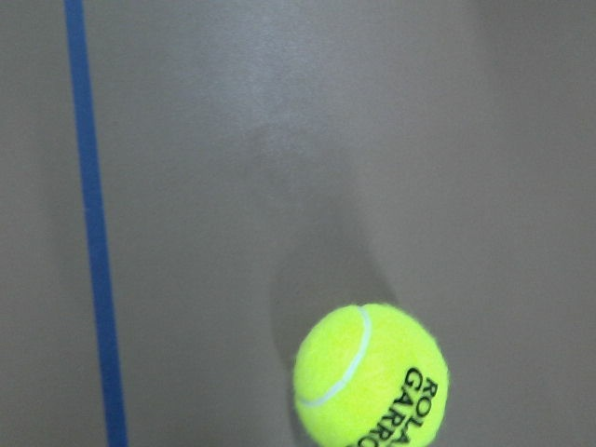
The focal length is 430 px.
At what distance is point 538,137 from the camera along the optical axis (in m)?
0.264

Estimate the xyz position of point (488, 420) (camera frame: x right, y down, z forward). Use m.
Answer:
(0.108, 0.113, 0.243)

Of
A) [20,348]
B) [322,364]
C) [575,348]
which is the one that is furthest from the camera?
[575,348]

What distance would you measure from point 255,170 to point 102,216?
3.48 inches

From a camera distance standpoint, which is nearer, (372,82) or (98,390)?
(98,390)

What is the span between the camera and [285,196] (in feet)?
0.812

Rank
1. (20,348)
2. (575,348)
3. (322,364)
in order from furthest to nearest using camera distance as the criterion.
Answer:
(575,348)
(20,348)
(322,364)

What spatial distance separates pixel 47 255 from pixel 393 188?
0.197 m

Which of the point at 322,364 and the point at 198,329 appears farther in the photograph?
the point at 198,329

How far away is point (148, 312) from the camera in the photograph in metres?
0.234

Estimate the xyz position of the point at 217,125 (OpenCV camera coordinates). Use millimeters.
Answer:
(-47, -56, 249)

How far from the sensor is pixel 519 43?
27.0cm

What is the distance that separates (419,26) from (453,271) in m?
0.152

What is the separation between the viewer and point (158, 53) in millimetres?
251

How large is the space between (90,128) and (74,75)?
0.032m

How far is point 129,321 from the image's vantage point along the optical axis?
0.765 ft

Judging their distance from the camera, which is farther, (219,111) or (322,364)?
(219,111)

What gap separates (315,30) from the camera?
0.260m

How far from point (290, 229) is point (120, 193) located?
9.7cm

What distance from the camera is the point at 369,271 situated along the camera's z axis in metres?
0.246

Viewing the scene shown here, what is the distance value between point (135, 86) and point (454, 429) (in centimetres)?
26.7

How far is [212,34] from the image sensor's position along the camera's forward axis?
255 millimetres

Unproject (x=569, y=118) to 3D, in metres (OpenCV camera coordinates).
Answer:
(0.169, -0.064, 0.267)
